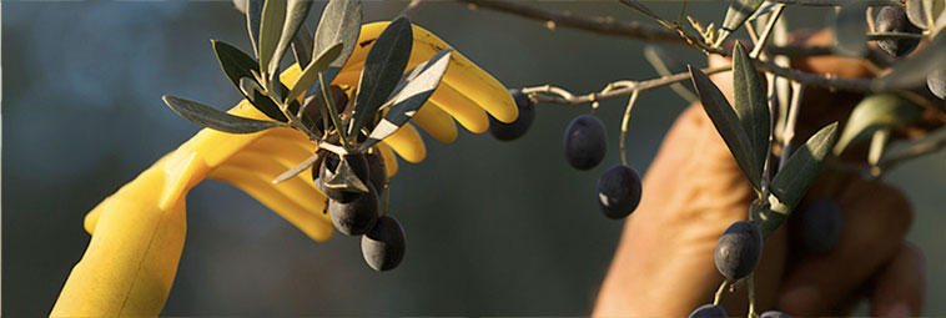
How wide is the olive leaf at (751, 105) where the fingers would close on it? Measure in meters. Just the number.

0.012

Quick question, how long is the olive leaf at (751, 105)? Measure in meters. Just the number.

0.044

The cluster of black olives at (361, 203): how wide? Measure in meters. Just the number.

0.023

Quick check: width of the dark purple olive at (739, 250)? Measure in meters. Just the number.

0.016

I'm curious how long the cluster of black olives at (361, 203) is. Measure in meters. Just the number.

0.070

